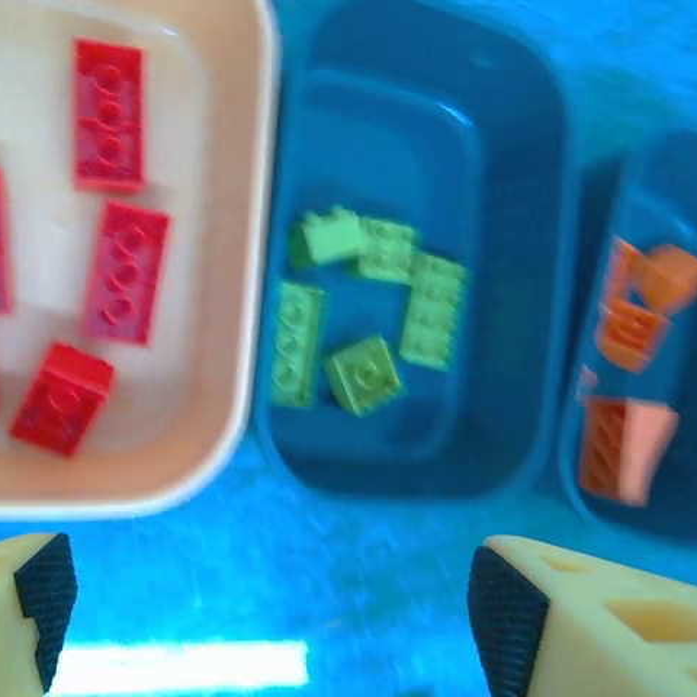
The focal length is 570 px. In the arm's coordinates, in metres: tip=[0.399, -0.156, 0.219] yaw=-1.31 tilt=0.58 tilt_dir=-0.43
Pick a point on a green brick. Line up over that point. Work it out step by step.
Green brick: pixel (331, 238)
Going straight down, the gripper lands at: (119, 418)
Error right in the picture ~ 0.102 m
Error up in the picture ~ 0.087 m
Picture right, in the arm's axes = (cos(yaw), sin(yaw)) = (cos(-1.31), sin(-1.31)) = (0.258, -0.966)
Picture up, in the arm's axes = (-sin(yaw), cos(yaw)) = (0.966, 0.258)
Move = error right * picture right + error up * picture up = 0.102 * (0.258, -0.966) + 0.087 * (0.966, 0.258) = (0.110, -0.076) m
New position = tip + move = (0.399, -0.156) + (0.110, -0.076) = (0.509, -0.232) m
Length of the move = sqrt(0.110**2 + (-0.076)**2) = 0.134 m
Already lined up (within 0.02 m)? 0.134 >= 0.02, so no
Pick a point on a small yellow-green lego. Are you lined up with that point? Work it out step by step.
Small yellow-green lego: pixel (363, 376)
Going straight down, the gripper lands at: (119, 418)
Error right in the picture ~ 0.125 m
Error up in the picture ~ 0.016 m
Picture right, in the arm's axes = (cos(yaw), sin(yaw)) = (cos(-1.31), sin(-1.31)) = (0.258, -0.966)
Picture up, in the arm's axes = (-sin(yaw), cos(yaw)) = (0.966, 0.258)
Move = error right * picture right + error up * picture up = 0.125 * (0.258, -0.966) + 0.016 * (0.966, 0.258) = (0.048, -0.117) m
New position = tip + move = (0.399, -0.156) + (0.048, -0.117) = (0.447, -0.273) m
Length of the move = sqrt(0.048**2 + (-0.117)**2) = 0.126 m
Lined up (within 0.02 m)? 0.126 >= 0.02, so no
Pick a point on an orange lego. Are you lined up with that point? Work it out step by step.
Orange lego: pixel (673, 276)
Going straight down, the gripper lands at: (119, 418)
Error right in the picture ~ 0.358 m
Error up in the picture ~ 0.075 m
Picture right, in the arm's axes = (cos(yaw), sin(yaw)) = (cos(-1.31), sin(-1.31)) = (0.258, -0.966)
Picture up, in the arm's axes = (-sin(yaw), cos(yaw)) = (0.966, 0.258)
Move = error right * picture right + error up * picture up = 0.358 * (0.258, -0.966) + 0.075 * (0.966, 0.258) = (0.165, -0.326) m
New position = tip + move = (0.399, -0.156) + (0.165, -0.326) = (0.564, -0.482) m
Length of the move = sqrt(0.165**2 + (-0.326)**2) = 0.365 m
Lined up (within 0.02 m)? 0.365 >= 0.02, so no
